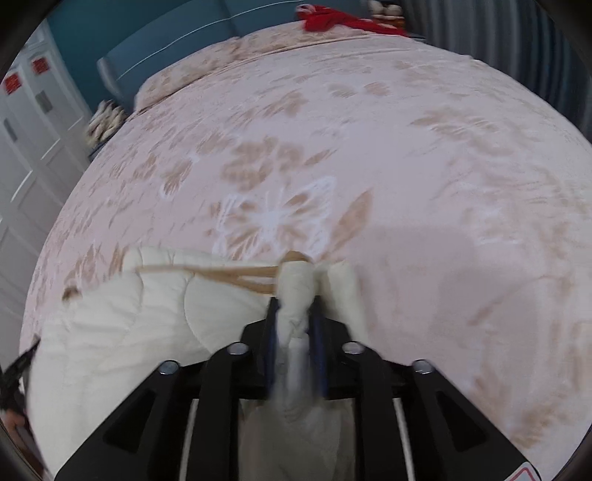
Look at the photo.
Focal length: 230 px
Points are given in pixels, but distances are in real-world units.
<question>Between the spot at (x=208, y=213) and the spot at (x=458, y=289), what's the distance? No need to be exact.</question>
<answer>About 22 centimetres, straight-line.</answer>
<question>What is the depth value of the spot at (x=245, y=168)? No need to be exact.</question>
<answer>Roughly 24 centimetres.</answer>
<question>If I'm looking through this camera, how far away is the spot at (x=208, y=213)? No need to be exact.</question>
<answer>It's 21 centimetres away.</answer>
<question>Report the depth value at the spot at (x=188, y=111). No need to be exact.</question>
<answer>48 centimetres or so.</answer>
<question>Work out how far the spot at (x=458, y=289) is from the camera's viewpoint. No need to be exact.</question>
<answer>It's 12 centimetres away.</answer>
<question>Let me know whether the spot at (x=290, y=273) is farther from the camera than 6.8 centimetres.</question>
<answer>yes</answer>
